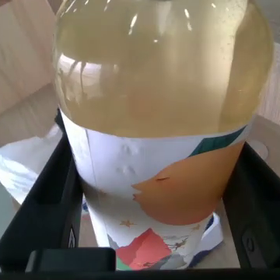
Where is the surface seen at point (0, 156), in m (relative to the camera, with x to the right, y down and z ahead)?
(-0.247, 0.030, 0.435)

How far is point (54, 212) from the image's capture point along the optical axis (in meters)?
0.076

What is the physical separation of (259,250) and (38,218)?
0.217ft

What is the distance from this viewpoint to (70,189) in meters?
0.085

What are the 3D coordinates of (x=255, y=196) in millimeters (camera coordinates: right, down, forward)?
(36, 18, 83)

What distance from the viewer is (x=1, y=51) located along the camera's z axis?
643mm

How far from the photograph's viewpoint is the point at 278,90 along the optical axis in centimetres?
39.6

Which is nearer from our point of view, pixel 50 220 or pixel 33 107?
pixel 50 220

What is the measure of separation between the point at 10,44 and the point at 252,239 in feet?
2.411

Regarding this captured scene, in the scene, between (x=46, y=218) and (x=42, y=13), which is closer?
(x=46, y=218)

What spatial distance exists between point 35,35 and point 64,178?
0.700 metres

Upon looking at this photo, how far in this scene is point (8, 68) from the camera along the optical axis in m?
0.670

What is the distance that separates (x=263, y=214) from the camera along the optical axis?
3.01 inches

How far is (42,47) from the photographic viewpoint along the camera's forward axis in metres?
0.693

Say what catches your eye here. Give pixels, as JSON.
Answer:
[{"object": "bottle", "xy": [165, 117]}]

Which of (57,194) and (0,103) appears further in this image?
(0,103)

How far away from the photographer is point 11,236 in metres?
0.068

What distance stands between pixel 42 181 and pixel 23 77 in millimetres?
713
